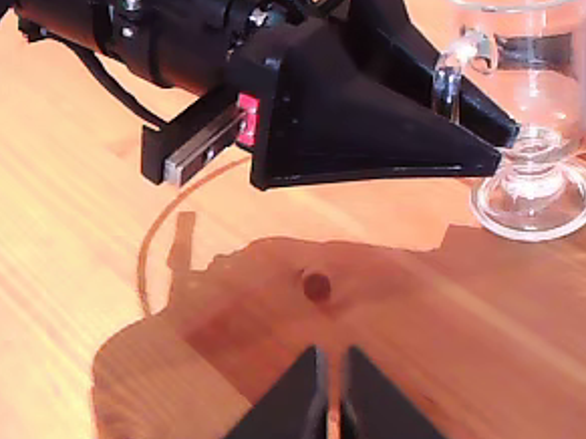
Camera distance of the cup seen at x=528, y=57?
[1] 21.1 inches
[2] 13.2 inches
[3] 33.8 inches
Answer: 2
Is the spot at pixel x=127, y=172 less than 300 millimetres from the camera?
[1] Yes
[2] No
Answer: 2
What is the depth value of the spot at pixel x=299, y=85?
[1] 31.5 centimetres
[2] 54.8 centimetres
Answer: 1
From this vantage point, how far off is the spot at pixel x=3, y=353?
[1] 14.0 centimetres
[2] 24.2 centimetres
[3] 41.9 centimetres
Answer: 3
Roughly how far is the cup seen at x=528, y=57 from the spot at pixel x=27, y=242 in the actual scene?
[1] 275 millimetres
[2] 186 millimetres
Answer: 1
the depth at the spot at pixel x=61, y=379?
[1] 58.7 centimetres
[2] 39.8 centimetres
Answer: 2
